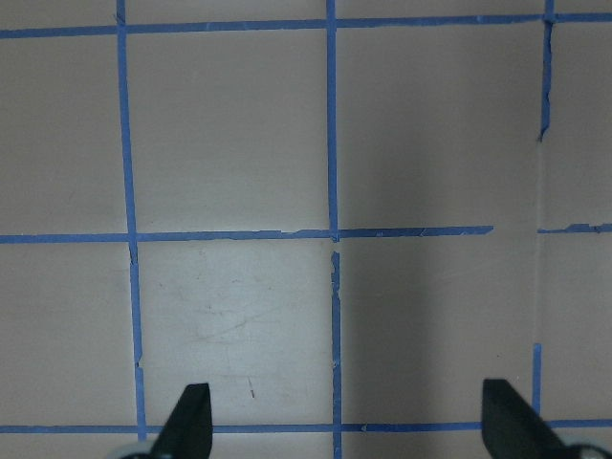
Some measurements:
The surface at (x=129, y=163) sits 518 millimeters from the camera.
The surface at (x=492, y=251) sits 520 millimeters from the camera.
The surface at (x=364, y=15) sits 499 millimeters from the camera.
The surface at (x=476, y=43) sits 499 millimeters from the camera.
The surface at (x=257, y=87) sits 508 millimeters from the camera.
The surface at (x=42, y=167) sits 519 millimeters from the camera.
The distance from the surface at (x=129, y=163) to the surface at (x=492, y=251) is 437 millimeters.
